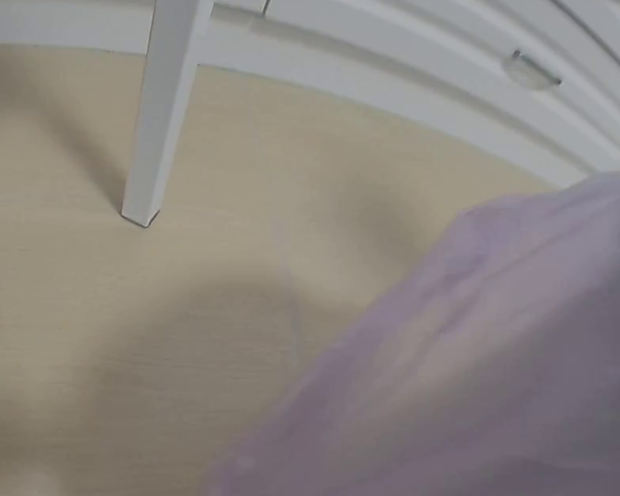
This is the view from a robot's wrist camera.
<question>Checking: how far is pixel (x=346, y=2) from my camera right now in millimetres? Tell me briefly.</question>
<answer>The camera is separated from pixel (x=346, y=2) by 493 mm.</answer>
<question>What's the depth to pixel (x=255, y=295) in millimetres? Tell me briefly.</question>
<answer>The depth of pixel (x=255, y=295) is 330 mm.</answer>
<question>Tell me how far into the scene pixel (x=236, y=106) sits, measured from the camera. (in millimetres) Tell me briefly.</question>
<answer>The depth of pixel (x=236, y=106) is 486 mm.</answer>
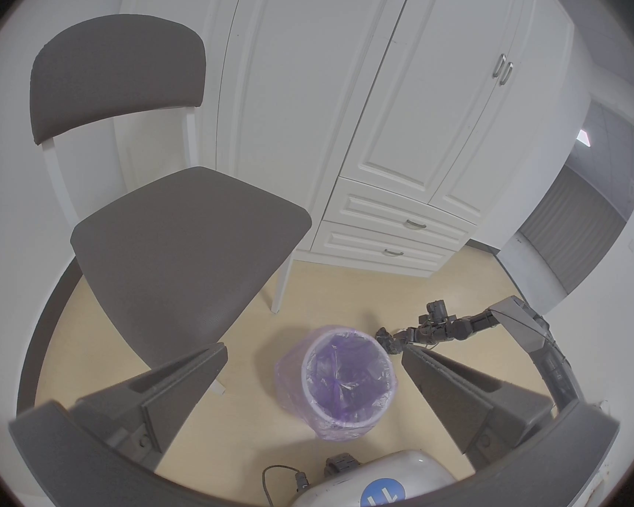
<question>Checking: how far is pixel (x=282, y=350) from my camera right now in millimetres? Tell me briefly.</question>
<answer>The camera is separated from pixel (x=282, y=350) by 602 mm.</answer>
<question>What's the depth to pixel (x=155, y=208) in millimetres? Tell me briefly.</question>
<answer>The depth of pixel (x=155, y=208) is 287 mm.</answer>
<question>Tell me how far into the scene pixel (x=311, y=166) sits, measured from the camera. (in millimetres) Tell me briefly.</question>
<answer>The depth of pixel (x=311, y=166) is 579 mm.</answer>
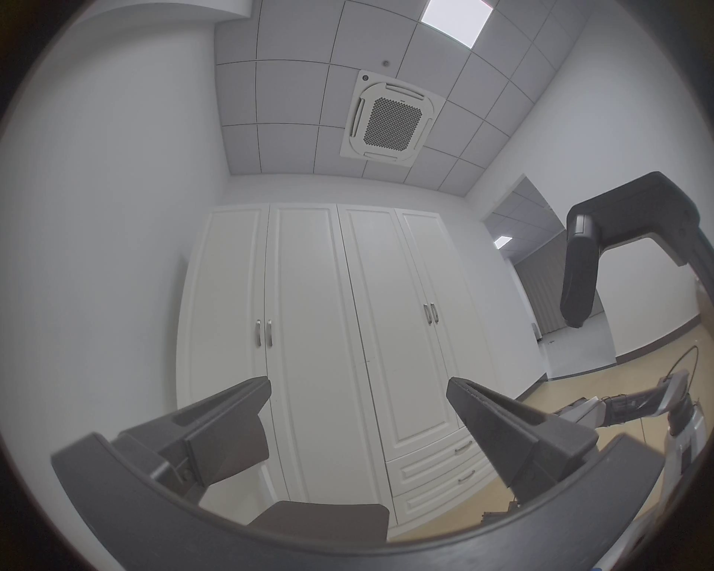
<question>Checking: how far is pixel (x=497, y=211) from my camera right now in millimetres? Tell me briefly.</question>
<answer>The camera is separated from pixel (x=497, y=211) by 3176 mm.</answer>
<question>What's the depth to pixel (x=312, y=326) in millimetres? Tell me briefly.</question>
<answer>The depth of pixel (x=312, y=326) is 787 mm.</answer>
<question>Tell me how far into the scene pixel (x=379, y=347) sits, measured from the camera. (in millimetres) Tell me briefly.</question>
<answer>The depth of pixel (x=379, y=347) is 822 mm.</answer>
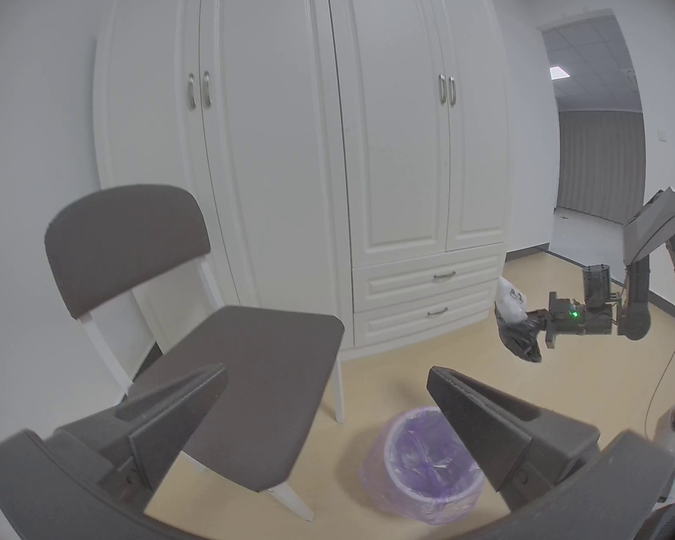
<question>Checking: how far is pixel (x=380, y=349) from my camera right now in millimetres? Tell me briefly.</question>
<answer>The camera is separated from pixel (x=380, y=349) by 961 mm.</answer>
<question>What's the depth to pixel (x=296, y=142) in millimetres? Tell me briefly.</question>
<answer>The depth of pixel (x=296, y=142) is 560 mm.</answer>
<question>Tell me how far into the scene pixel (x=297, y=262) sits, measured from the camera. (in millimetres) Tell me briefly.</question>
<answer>The depth of pixel (x=297, y=262) is 700 mm.</answer>
